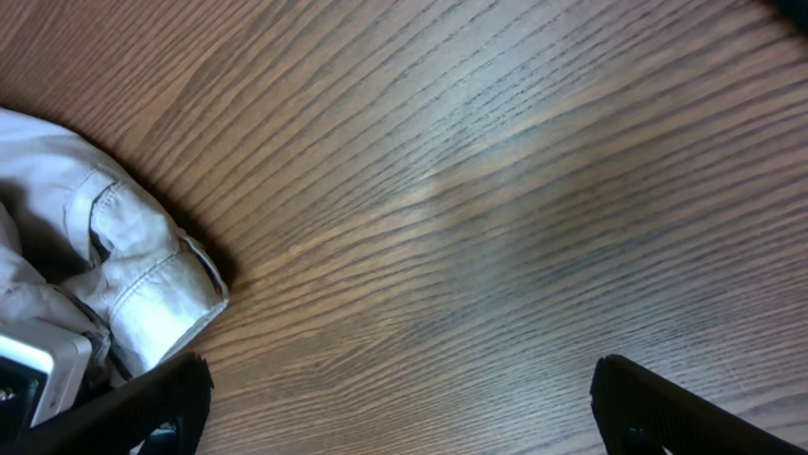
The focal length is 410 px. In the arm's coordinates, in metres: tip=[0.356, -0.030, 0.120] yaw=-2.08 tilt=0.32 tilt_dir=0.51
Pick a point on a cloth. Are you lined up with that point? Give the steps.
Cloth: at (96, 235)
Going straight down, the gripper lands at: (468, 231)
Gap right in the image ≈ -0.215 m
Gap up in the image ≈ -0.011 m
Image right, in the arm's axes = (cos(yaw), sin(yaw)) = (cos(-2.08), sin(-2.08)) = (-0.487, -0.873)
Image up, in the arm's axes = (-sin(yaw), cos(yaw)) = (0.873, -0.487)
Move = gap right · image right + gap up · image up = -0.215 · (-0.487, -0.873) + (-0.011) · (0.873, -0.487) = (0.095, 0.193) m
New position = tip + move = (0.356, -0.030) + (0.095, 0.193) = (0.451, 0.163) m
Length of the move = √(0.095² + 0.193²) = 0.215 m
Lined up (within 0.02 m)? 0.215 ≥ 0.02, so no
